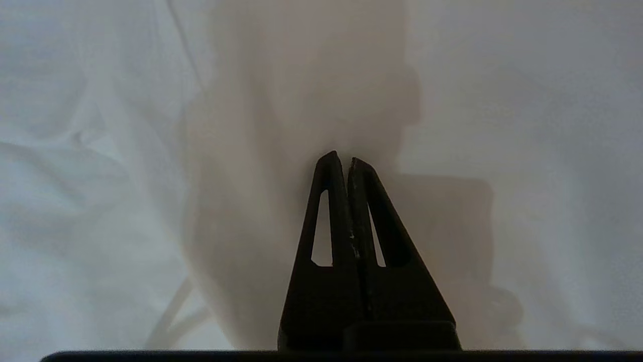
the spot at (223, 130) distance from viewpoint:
14.7 cm
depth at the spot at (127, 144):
15.1 cm
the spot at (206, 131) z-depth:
14.7 cm
